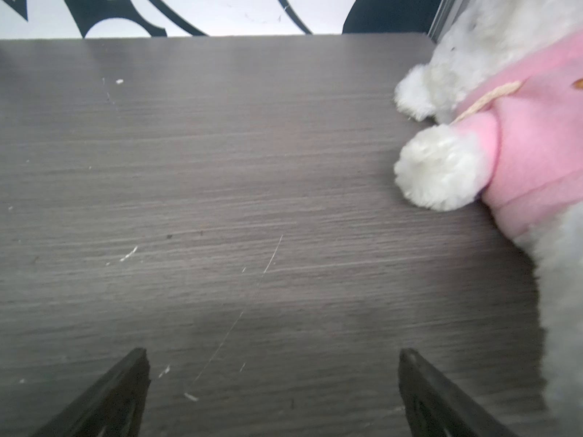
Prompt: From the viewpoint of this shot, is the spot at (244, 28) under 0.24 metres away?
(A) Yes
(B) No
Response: B

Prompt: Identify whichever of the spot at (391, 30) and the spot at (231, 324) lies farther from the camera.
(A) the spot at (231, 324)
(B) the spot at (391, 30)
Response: B

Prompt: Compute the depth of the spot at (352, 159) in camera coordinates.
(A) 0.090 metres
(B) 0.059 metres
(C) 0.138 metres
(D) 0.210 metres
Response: D

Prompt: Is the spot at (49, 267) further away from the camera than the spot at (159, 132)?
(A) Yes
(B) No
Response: B

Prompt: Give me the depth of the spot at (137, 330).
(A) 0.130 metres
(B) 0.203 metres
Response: A

